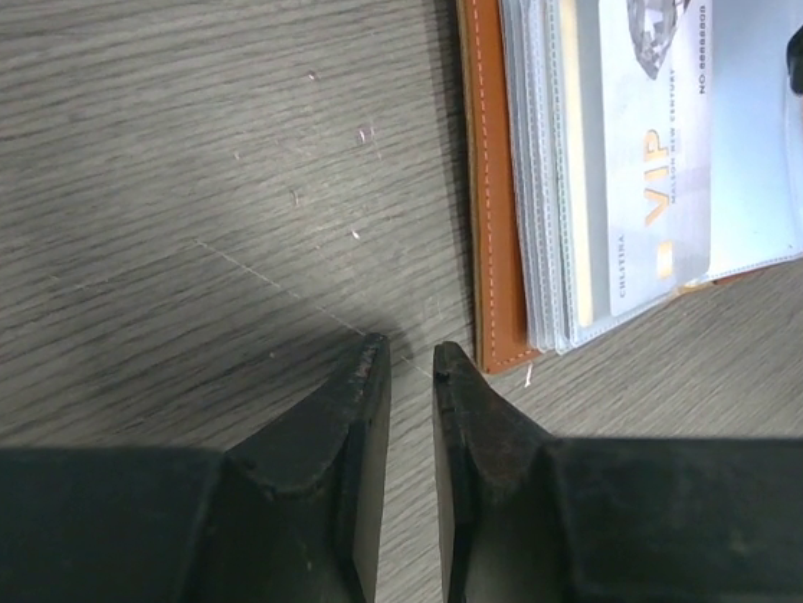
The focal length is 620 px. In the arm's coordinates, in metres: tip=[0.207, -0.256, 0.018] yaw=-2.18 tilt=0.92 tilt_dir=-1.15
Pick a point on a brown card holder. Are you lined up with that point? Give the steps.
Brown card holder: pixel (501, 323)
Spot straight below the gripper: (395, 347)
Offset right in the image ≈ 0.027 m
Offset up in the image ≈ 0.004 m
Image right, in the arm's axes = (cos(yaw), sin(yaw)) = (cos(-2.18), sin(-2.18)) = (-0.572, -0.820)
Image up, in the arm's axes = (-sin(yaw), cos(yaw)) = (0.820, -0.572)
Move = offset right * image right + offset up * image up = 0.027 * (-0.572, -0.820) + 0.004 * (0.820, -0.572) = (-0.012, -0.024) m
Goal = tip + move = (0.207, -0.256) + (-0.012, -0.024) = (0.195, -0.280) m
Length of the move = sqrt((-0.012)^2 + (-0.024)^2) = 0.027 m
Lined up (within 0.02 m)? 0.027 >= 0.02, so no
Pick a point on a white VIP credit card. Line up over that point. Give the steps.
White VIP credit card: pixel (654, 22)
Spot straight below the gripper: (395, 347)
Offset right in the image ≈ 0.071 m
Offset up in the image ≈ 0.084 m
Image right, in the arm's axes = (cos(yaw), sin(yaw)) = (cos(-2.18), sin(-2.18)) = (-0.572, -0.820)
Image up, in the arm's axes = (-sin(yaw), cos(yaw)) = (0.820, -0.572)
Move = offset right * image right + offset up * image up = 0.071 * (-0.572, -0.820) + 0.084 * (0.820, -0.572) = (0.028, -0.106) m
Goal = tip + move = (0.207, -0.256) + (0.028, -0.106) = (0.235, -0.362) m
Length of the move = sqrt(0.028^2 + (-0.106)^2) = 0.110 m
Lined up already (within 0.02 m)? 0.110 >= 0.02, so no
